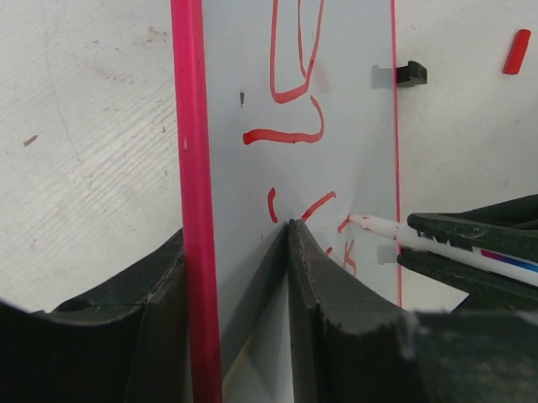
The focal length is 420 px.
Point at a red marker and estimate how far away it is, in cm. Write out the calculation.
Position in the image: (522, 36)
Edges: (510, 74), (524, 29)
Span in the image = √((524 - 510)² + (74 - 29)²) = 47 px
Actual span ≈ 4.1 cm
Depth = focal length · actual span / span in the image = 420 · 4.1 / 47 = 36.6 cm
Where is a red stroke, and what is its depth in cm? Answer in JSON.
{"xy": [256, 135], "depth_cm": 12.5}
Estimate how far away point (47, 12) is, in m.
0.317
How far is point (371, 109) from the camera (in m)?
0.258
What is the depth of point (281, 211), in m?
0.141
